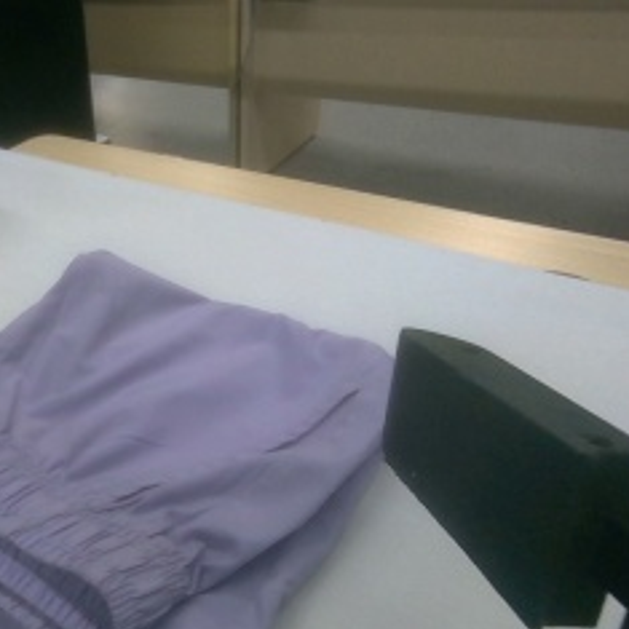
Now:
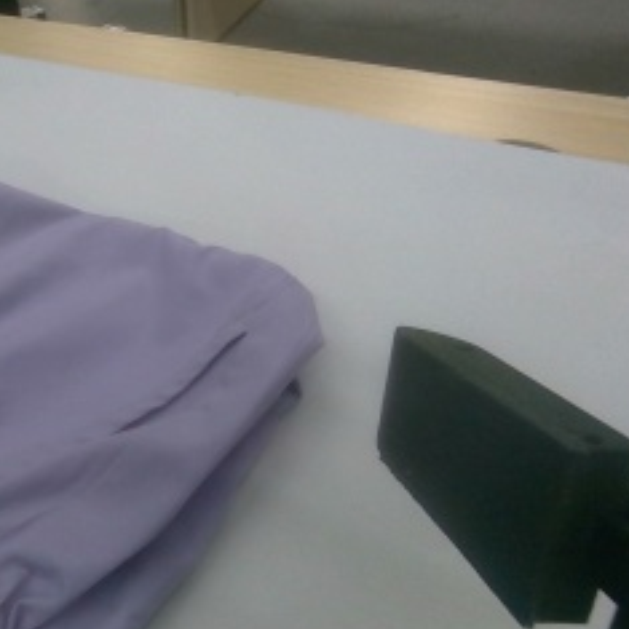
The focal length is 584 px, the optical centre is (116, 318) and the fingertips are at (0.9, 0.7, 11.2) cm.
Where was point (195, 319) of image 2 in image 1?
[313, 380]
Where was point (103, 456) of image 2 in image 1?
[255, 467]
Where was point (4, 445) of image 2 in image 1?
[171, 459]
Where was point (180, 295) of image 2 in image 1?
[299, 363]
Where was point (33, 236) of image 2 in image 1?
[177, 314]
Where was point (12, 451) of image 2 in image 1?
[179, 462]
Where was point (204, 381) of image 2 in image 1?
[328, 422]
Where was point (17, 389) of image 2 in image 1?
[175, 423]
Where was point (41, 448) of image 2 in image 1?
[202, 463]
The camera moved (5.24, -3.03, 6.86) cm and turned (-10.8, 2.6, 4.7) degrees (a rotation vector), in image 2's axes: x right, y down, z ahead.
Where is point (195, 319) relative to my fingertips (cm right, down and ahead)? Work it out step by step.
Match in image 1: (313, 380)
Lens distortion: small
With the camera's turn undone = (313, 380) rotated by (10.8, -2.6, -4.7) degrees = (284, 255)
Parallax in x = 284 - 195 = 89 px
Pixels from centre = 284 - 116 = 168 px
Depth = (focal length · move right - pixels from centre · move ahead) / parallax = (584 · 5.24 - 168 · 6.86) / 89 = (3060.16 - 1152.48) / 89 = 1907.68 / 89 = 21.4 cm
Right of the camera = (x - centre x) · depth / focal length = (195 - 116) · 21.4 / 584 = 2.9 cm
Down from the camera = (y - centre y) · depth / focal length = (319 - 318) · 21.4 / 584 = 0.0 cm
Offset = (right, down, depth) - fingertips = (2.9, 0.0, 21.4) - (0.9, 0.7, 11.2) = (2.0, -0.7, 10.2) cm
Is that point where the fingertips would close? no
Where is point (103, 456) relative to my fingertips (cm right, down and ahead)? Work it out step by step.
Match in image 1: (255, 467)
Lens distortion: small
With the camera's turn undone = (255, 467) rotated by (10.8, -2.6, -4.7) degrees = (231, 343)
Parallax in x = 231 - 103 = 128 px
Pixels from centre = 231 - 116 = 115 px
Depth = (focal length · move right - pixels from centre · move ahead) / parallax = (584 · 5.24 - 115 · 6.86) / 128 = (3060.16 - 788.9) / 128 = 2271.26 / 128 = 17.7 cm
Right of the camera = (x - centre x) · depth / focal length = (103 - 116) · 17.7 / 584 = -0.4 cm
Down from the camera = (y - centre y) · depth / focal length = (456 - 318) · 17.7 / 584 = 4.2 cm
Offset = (right, down, depth) - fingertips = (-0.4, 4.2, 17.7) - (0.9, 0.7, 11.2) = (-1.3, 3.5, 6.5) cm
Is that point where the fingertips would close? no
